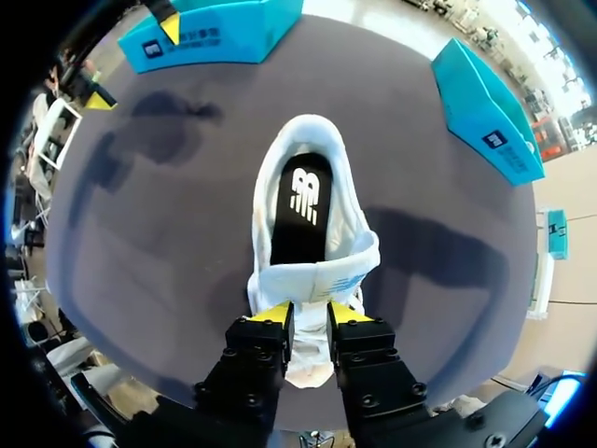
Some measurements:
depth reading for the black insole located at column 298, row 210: 20.3 cm
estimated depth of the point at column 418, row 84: 31.8 cm
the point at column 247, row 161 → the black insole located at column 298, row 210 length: 10.9 cm
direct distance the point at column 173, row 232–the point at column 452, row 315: 48.4 cm
